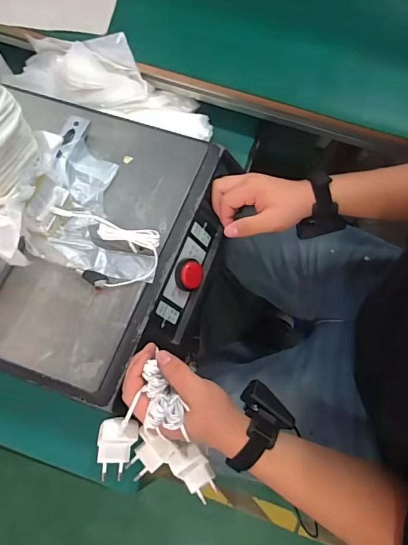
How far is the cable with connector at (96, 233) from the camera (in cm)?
48.1
